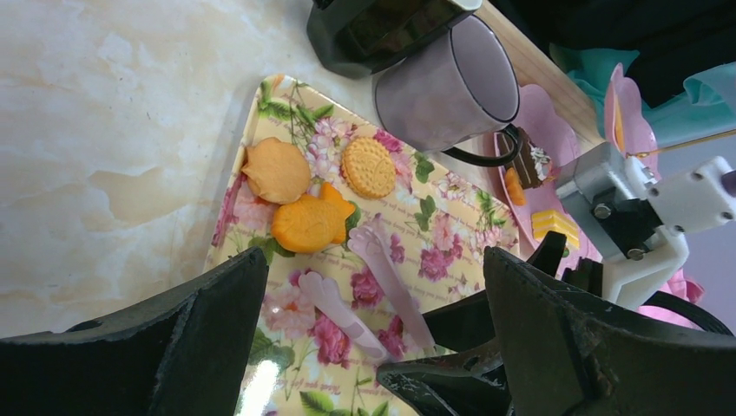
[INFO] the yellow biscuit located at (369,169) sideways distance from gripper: Left 4 millimeters
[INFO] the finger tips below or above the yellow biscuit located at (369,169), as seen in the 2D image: Below
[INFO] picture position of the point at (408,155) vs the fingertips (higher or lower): Higher
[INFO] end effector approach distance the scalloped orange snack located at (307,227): 52 millimeters
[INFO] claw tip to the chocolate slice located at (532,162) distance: 322 millimeters
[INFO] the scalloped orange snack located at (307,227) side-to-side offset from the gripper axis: Left 39 millimeters
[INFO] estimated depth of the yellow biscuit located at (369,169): 275 millimeters
